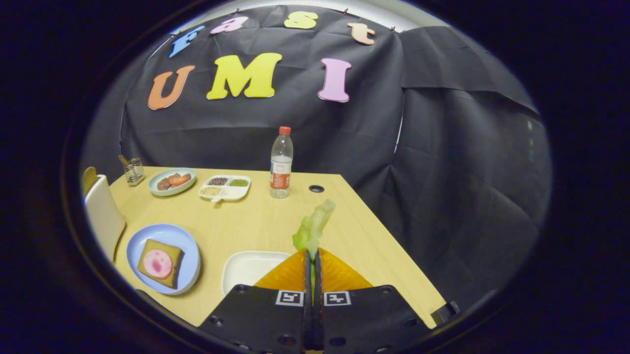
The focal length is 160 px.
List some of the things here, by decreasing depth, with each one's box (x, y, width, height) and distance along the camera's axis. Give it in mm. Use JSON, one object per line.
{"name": "plastic bottle", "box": [270, 126, 23, 72], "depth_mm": 436}
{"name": "white divided dish", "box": [198, 175, 53, 28], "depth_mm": 436}
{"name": "white divided dish", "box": [221, 251, 69, 45], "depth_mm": 220}

